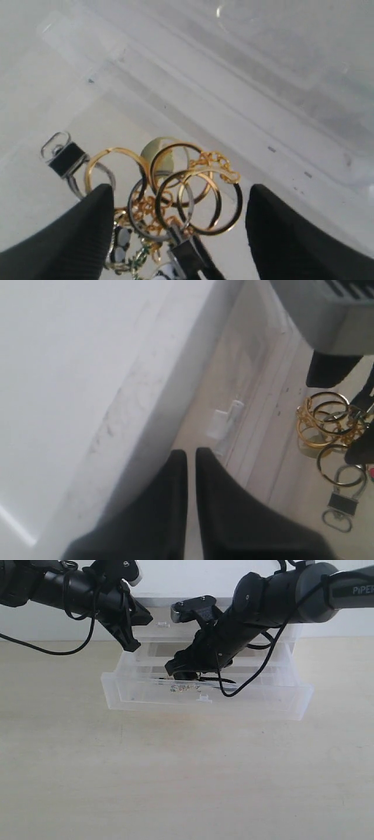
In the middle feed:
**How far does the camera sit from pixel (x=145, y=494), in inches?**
about 3.1 in

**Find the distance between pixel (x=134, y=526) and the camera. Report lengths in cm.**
about 6.2 cm

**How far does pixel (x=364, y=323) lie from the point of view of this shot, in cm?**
about 6.4 cm

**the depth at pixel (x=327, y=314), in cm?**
about 6.6 cm

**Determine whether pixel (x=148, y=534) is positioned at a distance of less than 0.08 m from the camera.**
yes

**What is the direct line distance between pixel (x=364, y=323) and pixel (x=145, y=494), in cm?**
about 6.8 cm

